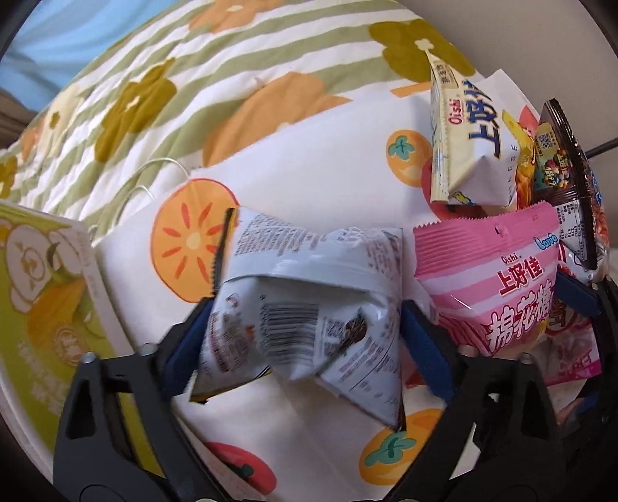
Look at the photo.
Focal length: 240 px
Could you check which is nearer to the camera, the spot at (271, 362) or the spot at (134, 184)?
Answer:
the spot at (271, 362)
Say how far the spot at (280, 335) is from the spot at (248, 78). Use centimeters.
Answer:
around 44 centimeters
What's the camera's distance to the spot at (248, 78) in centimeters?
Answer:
around 36 centimeters
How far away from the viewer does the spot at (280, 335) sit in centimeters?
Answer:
around 9 centimeters
